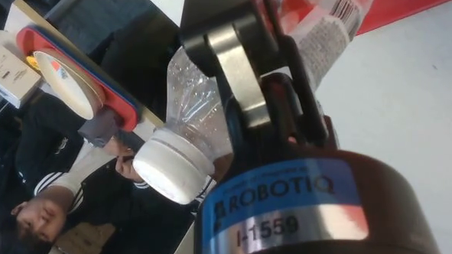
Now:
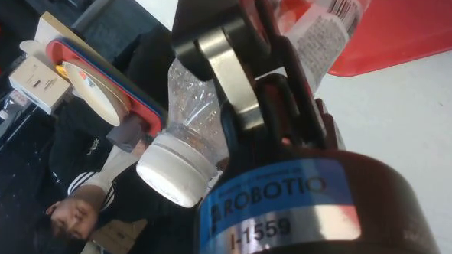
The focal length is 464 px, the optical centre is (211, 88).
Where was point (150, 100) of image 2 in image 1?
[126, 93]
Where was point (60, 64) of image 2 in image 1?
[31, 55]
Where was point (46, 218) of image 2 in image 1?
[11, 218]
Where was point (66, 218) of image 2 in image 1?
[32, 219]
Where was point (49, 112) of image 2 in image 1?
[17, 105]
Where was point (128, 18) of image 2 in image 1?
[100, 19]
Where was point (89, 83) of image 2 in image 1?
[61, 75]
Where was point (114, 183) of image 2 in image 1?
[83, 185]
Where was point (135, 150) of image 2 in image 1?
[107, 148]
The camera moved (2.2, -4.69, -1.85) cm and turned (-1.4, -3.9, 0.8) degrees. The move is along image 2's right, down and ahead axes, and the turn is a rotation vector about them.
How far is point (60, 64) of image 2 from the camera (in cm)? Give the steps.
Same point in image 1: (31, 55)
Lens distortion: small
With the camera's turn undone = (31, 55) rotated by (1.4, 3.9, -0.8) degrees = (66, 47)
Parallax in y = 47 - 64 = -17 px
Pixels from centre = 47 - 88 = -41 px
Depth = (focal length * move down - pixels from centre * move ahead) / parallax = (464 * (-4.69) - (-41) * (-1.85)) / (-17) = (-2176.16 - 75.85) / (-17) = -2252.01 / (-17) = 132.5 cm
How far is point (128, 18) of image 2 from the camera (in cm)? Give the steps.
Same point in image 1: (100, 19)
Lens distortion: small
With the camera's turn undone = (100, 19) rotated by (1.4, 3.9, -0.8) degrees = (132, 10)
Parallax in y = 10 - 18 = -8 px, too small to triangulate
Depth by eye: about 272.5 cm
